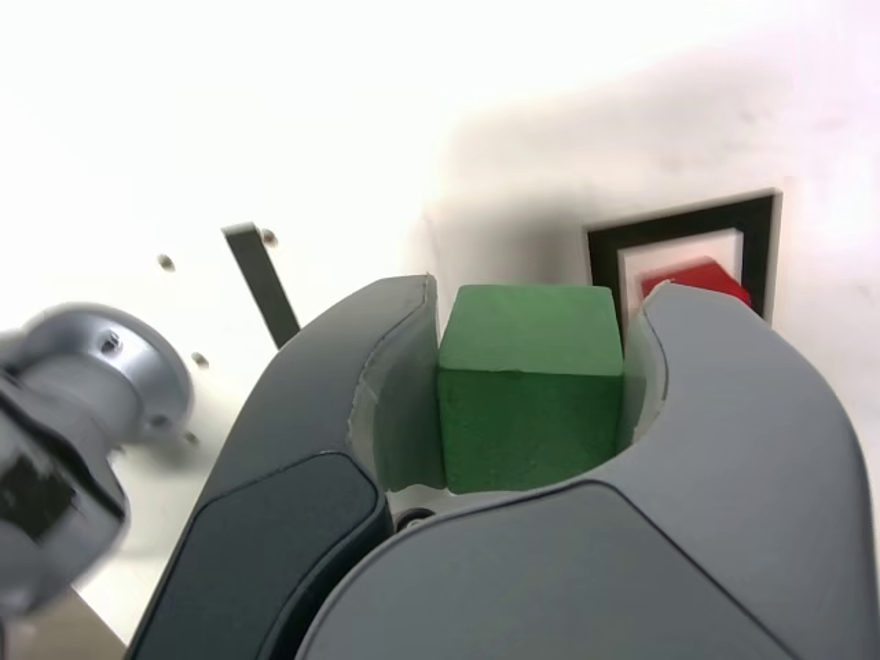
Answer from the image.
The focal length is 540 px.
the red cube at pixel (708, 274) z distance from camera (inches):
11.0
